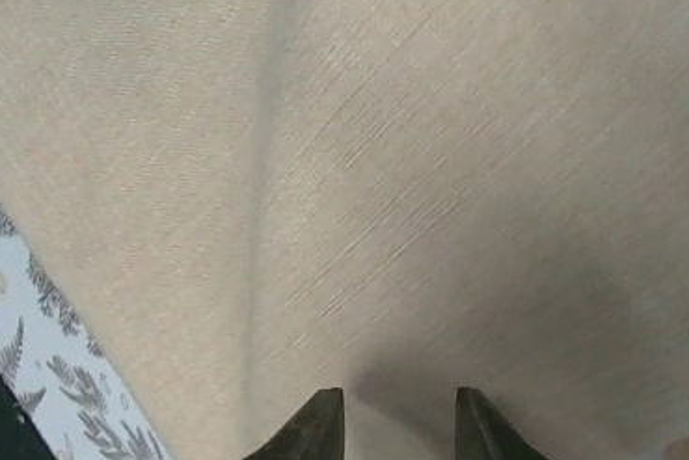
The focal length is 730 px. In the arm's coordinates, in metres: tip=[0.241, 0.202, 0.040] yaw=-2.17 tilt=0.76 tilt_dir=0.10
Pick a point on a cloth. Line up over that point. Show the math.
Cloth: pixel (609, 144)
Going straight down, the gripper lands at: (463, 360)
Error right in the image ≈ 0.031 m
Error up in the image ≈ 0.052 m
Image right, in the arm's axes = (cos(yaw), sin(yaw)) = (cos(-2.17), sin(-2.17)) = (-0.564, -0.826)
Image up, in the arm's axes = (-sin(yaw), cos(yaw)) = (0.826, -0.564)
Move = error right × image right + error up × image up = 0.031 × (-0.564, -0.826) + 0.052 × (0.826, -0.564) = (0.025, -0.055) m
New position = tip + move = (0.241, 0.202) + (0.025, -0.055) = (0.266, 0.147) m
Distance to move = √(0.025² + (-0.055)²) = 0.060 m
Lined up already (within 0.02 m)? 0.060 ≥ 0.02, so no
